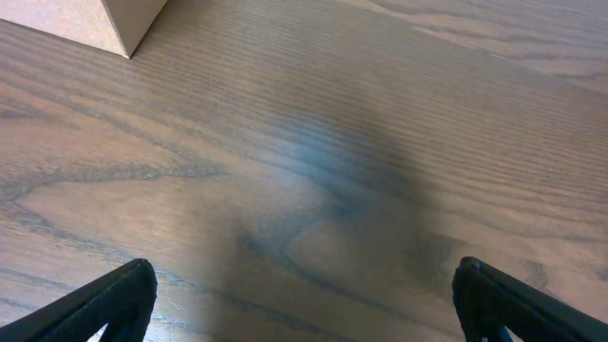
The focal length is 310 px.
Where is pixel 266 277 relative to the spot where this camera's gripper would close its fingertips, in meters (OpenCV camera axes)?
(-0.018, 0.023, 0.070)

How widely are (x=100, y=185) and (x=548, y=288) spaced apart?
0.276m

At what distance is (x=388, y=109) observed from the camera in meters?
0.225

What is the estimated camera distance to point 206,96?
7.96 inches

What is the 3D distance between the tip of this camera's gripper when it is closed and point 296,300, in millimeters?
77

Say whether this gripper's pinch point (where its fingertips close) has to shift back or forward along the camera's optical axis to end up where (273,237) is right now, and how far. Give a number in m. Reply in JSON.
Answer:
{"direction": "forward", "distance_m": 0.080}

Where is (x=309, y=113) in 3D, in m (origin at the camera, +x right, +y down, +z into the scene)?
(0.005, -0.038, 0.211)

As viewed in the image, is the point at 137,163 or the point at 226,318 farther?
the point at 137,163

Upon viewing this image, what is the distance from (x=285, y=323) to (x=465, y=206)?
139 millimetres

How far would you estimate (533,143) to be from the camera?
239mm

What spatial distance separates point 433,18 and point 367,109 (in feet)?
0.430

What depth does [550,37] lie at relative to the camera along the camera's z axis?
0.980 ft

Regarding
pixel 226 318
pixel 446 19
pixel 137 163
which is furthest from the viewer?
pixel 446 19

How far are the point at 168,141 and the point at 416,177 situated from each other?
0.527ft

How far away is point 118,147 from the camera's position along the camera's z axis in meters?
0.178

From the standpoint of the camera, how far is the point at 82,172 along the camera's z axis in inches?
6.65

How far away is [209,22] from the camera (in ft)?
0.746

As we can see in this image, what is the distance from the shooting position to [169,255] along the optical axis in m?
0.161

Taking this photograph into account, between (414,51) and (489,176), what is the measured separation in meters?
0.116

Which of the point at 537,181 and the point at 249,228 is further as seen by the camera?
the point at 537,181

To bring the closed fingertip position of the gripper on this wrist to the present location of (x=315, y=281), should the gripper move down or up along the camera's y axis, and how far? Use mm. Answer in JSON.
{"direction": "down", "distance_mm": 27}

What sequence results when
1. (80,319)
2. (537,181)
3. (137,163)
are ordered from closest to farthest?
(80,319)
(137,163)
(537,181)

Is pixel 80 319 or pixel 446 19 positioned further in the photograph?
pixel 446 19

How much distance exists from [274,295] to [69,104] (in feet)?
0.541

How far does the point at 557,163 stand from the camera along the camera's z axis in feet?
0.772

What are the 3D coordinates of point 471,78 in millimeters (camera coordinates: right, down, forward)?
(142, -76, 255)

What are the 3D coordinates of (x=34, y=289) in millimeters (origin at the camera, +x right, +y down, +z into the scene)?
(-126, 57, 144)
